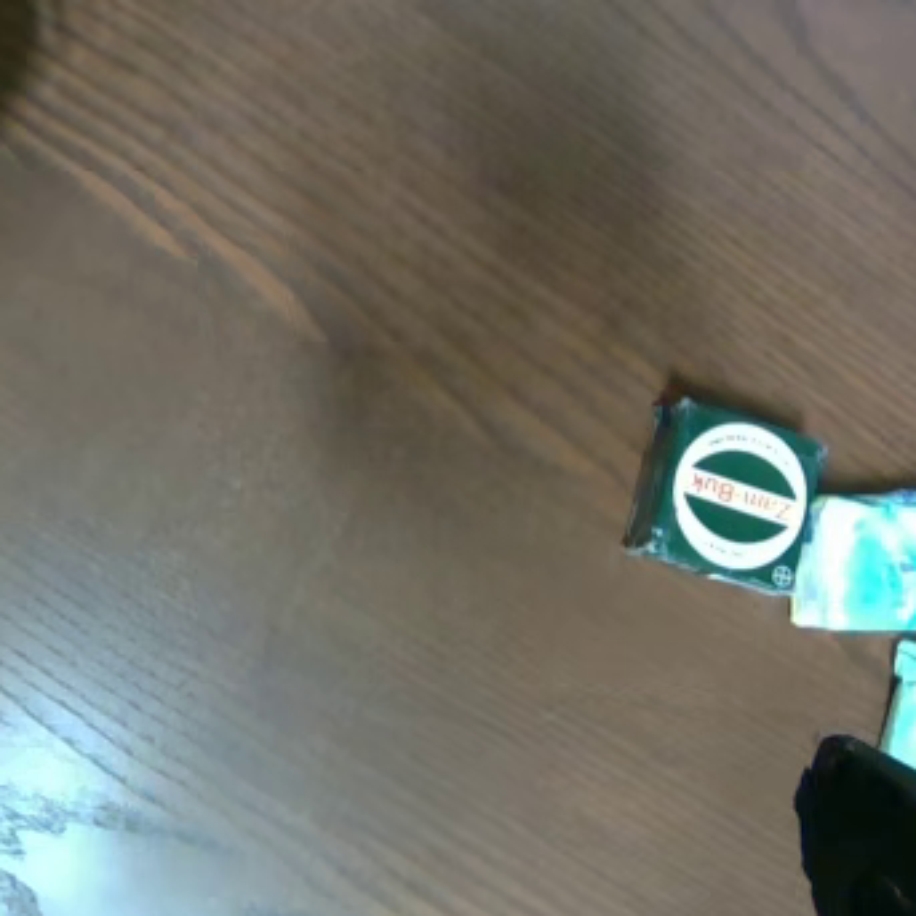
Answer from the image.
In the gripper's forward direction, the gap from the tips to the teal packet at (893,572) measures 8.4 in.
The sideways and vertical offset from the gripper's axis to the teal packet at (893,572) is 7.9 in to the right and 4.1 in down.
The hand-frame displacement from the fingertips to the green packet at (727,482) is 5.3 in to the right, 2.9 in down and 8.9 in forward.
